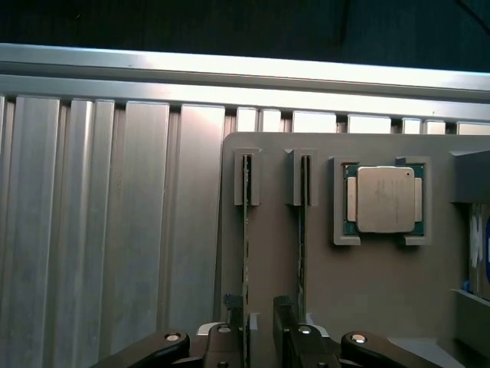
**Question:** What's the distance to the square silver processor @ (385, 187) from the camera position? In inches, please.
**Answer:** 7.6in

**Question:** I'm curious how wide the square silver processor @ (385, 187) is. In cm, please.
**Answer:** 3.8cm

